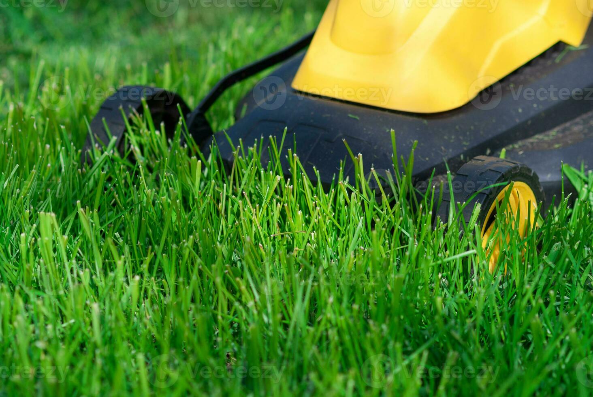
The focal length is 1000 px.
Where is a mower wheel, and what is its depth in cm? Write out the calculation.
Position in the image: (493, 197)
Endpoints: (443, 199), (544, 196)
Apparent size = sqrt((544 - 443)^2 + (199 - 196)^2) = 101 px
True size: about 11.6 cm
Distance from the camera = focal length * true size / apparent size = 1000 * 11.6 / 101 = 114.9 cm
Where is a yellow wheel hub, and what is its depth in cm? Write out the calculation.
Position in the image: (511, 215)
Endpoints: (489, 267), (527, 186)
Apparent size = sqrt((527 - 489)^2 + (267 - 186)^2) = 89 px
True size: about 10.8 cm
Distance from the camera = focal length * true size / apparent size = 1000 * 10.8 / 89 = 121.3 cm
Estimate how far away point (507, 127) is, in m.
1.285
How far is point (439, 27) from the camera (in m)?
1.238
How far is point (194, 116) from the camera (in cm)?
142.9
